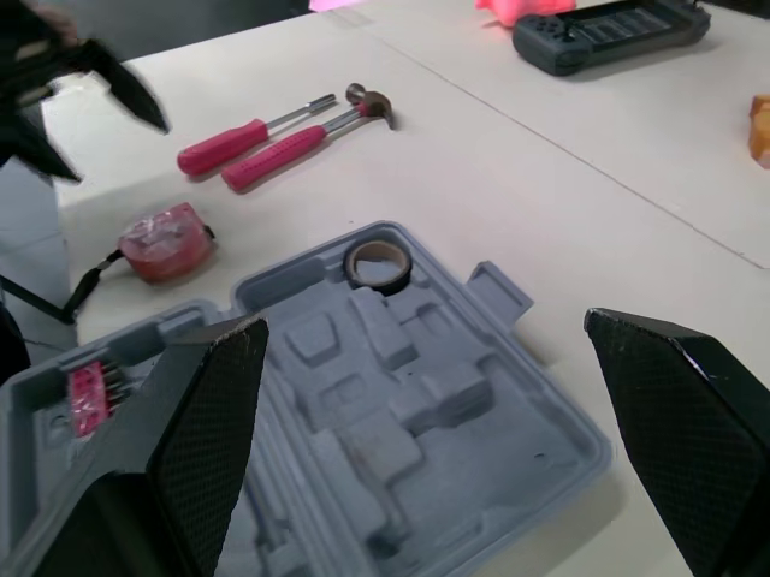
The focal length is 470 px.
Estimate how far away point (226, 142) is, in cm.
41.2
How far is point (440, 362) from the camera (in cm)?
24.8
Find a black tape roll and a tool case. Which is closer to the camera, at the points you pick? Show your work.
Black tape roll: at (373, 249), depth ≈ 30.7 cm
Tool case: at (415, 444), depth ≈ 21.9 cm
Depths: 21.9 < 30.7
Closer to the camera: tool case
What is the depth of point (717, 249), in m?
0.31
